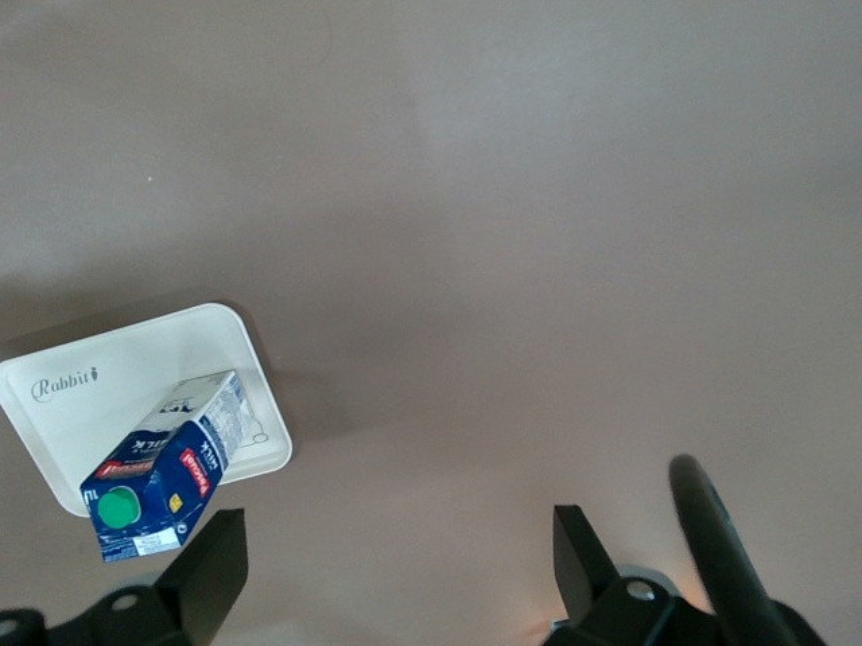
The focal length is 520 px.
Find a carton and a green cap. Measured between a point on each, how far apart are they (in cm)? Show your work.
Carton: at (148, 494), depth ≈ 41.8 cm
Green cap: at (117, 505), depth ≈ 41.6 cm
Difference in the image plane ≈ 2.5 cm
Depth difference = 41.8 - 41.6 = 0.2 cm
Straight-line distance = √(difference in the image plane² + depth difference²) = √(2.5² + 0.2²) = 2.5 cm
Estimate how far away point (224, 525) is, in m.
0.14
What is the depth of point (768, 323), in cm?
59.8
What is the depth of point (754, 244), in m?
0.57
